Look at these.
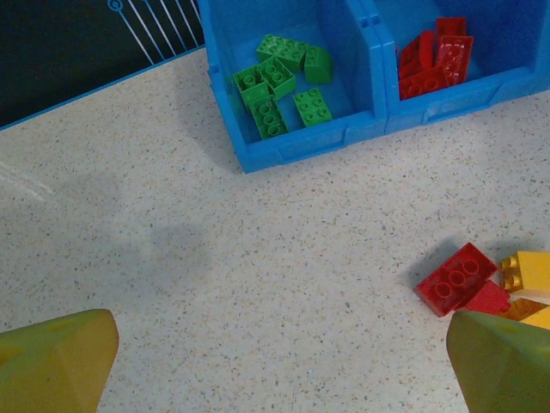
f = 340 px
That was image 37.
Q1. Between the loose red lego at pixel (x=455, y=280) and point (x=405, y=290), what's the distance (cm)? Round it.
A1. about 4 cm

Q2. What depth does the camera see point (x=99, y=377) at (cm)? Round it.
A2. about 9 cm

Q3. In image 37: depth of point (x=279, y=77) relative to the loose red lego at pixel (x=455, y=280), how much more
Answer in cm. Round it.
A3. about 12 cm

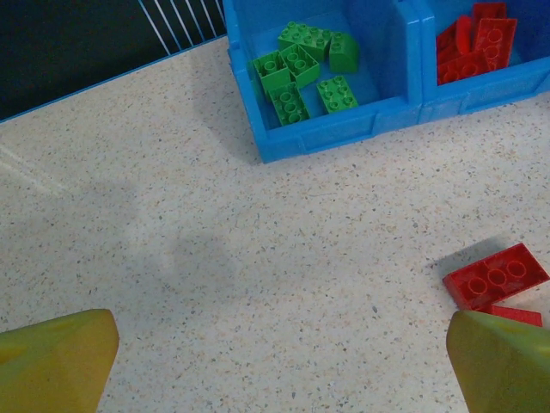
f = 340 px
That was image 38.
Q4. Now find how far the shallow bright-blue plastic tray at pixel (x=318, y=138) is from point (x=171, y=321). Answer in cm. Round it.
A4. about 22 cm

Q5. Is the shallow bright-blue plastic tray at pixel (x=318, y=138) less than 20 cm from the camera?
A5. no

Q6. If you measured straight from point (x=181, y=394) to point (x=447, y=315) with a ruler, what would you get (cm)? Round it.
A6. about 23 cm

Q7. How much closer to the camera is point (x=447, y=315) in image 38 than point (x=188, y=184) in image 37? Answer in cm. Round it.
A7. 13 cm

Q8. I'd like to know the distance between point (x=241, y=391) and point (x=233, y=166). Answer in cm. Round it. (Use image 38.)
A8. about 22 cm

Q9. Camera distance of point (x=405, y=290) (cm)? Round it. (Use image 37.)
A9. about 31 cm

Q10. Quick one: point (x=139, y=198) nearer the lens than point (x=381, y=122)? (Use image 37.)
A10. no

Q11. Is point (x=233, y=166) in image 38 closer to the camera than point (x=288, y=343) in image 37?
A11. no

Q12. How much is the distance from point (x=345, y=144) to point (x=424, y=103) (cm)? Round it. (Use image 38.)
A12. about 8 cm

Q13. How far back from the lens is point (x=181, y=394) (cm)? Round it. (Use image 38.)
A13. about 28 cm

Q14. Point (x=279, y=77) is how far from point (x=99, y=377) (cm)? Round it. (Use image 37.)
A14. about 38 cm

